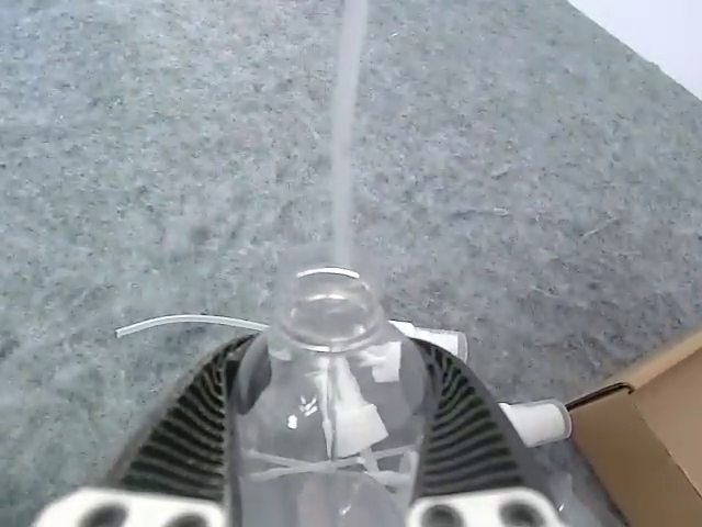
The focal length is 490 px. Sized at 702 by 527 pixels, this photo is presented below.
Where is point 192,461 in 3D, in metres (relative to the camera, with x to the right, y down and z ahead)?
(-0.030, 0.035, 0.088)

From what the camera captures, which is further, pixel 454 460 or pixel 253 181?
pixel 253 181

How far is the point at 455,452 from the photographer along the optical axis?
3.78 inches

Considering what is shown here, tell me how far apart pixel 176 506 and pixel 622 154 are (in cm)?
41.8

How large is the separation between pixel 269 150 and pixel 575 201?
0.222 m

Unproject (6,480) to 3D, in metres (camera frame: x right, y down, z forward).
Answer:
(-0.167, 0.102, 0.231)

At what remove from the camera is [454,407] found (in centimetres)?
10.8

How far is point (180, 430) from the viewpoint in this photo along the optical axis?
0.094 meters

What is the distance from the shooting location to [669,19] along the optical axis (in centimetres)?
41.7

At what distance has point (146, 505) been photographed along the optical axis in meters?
0.076

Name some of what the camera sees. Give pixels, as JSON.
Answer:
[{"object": "clear bottle", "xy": [328, 423]}]

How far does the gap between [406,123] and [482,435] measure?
0.994ft

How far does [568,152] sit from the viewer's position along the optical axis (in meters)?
0.385

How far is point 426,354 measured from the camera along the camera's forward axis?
13.2 centimetres

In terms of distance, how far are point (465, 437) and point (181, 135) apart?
300mm

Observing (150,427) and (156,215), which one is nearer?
(150,427)

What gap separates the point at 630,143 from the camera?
1.328 feet

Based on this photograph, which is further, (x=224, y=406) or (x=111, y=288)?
(x=111, y=288)
